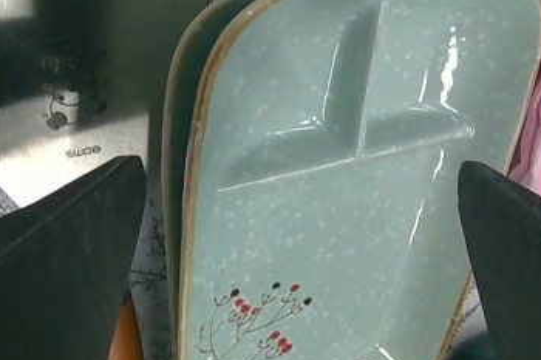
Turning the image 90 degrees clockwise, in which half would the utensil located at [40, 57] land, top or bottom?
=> top
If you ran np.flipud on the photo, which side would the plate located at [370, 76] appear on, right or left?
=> right
